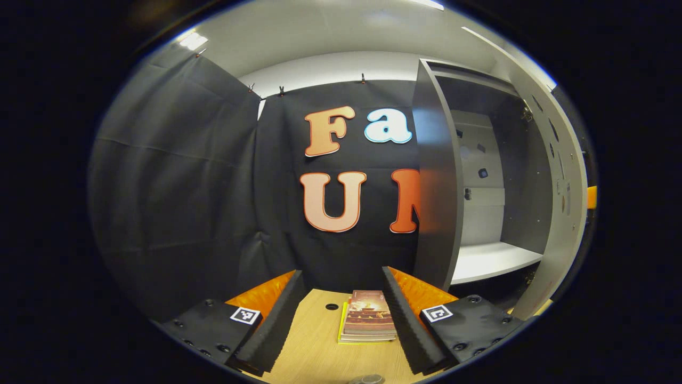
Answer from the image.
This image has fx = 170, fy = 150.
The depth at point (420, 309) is 0.071 m.
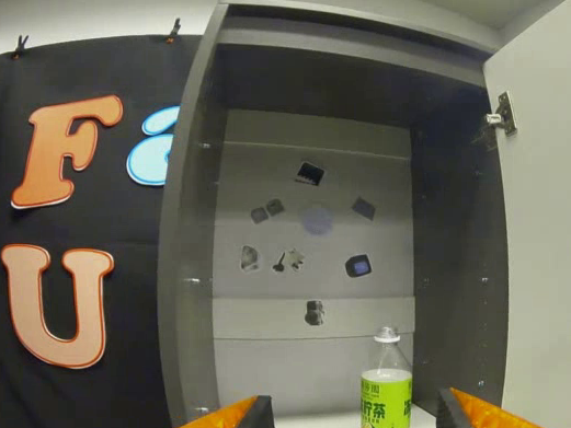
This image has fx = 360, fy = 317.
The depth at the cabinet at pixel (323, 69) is 0.429 m.
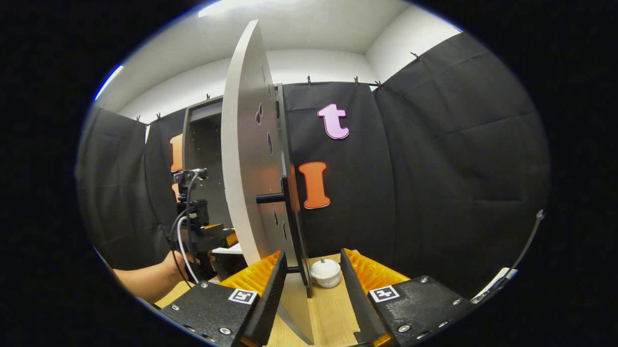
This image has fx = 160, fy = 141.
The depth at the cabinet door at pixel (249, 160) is 0.146 m.
